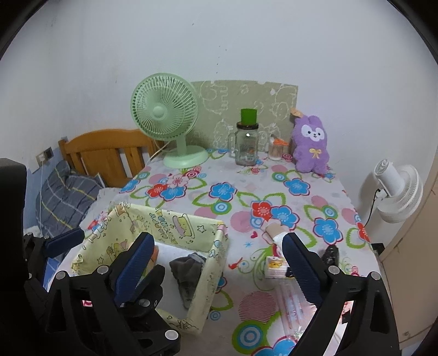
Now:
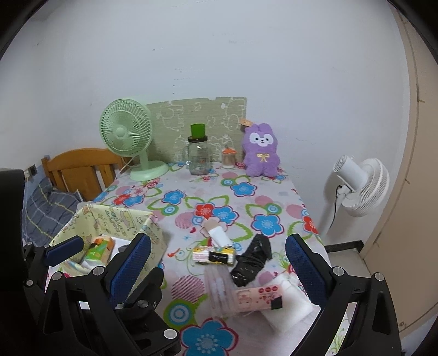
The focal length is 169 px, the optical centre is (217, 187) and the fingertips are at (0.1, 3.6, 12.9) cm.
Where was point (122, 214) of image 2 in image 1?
[176, 220]
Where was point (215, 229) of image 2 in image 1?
[281, 236]
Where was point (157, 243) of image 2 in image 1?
[223, 256]
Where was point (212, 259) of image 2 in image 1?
[289, 275]
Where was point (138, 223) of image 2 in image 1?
[199, 232]
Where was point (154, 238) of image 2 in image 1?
[222, 252]
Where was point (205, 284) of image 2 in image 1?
[276, 301]
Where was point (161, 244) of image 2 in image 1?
[225, 256]
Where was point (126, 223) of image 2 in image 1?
[180, 230]
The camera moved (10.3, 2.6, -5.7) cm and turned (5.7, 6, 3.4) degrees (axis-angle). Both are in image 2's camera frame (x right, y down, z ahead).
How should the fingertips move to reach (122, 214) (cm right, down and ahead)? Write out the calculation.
Same point in image 1: (176, 220)
Lens distortion: too large to triangulate
Estimated depth ≈ 29.4 cm
Right of the camera ≈ -18.9 cm
Down from the camera ≈ 5.3 cm
Offset = (right, down, depth) - fingertips = (-18.9, 5.3, 29.4) - (0.1, 3.6, 12.9) = (-19.0, 1.7, 16.5) cm
Would the fingertips close on that exact spot? no
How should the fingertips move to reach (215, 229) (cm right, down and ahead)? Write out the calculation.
Same point in image 1: (281, 236)
Lens distortion: too large to triangulate
Estimated depth ≈ 36.1 cm
Right of the camera ≈ -0.5 cm
Down from the camera ≈ 9.2 cm
Offset = (right, down, depth) - fingertips = (-0.5, 9.2, 36.1) - (0.1, 3.6, 12.9) = (-0.6, 5.6, 23.2) cm
Would the fingertips close on that exact spot? no
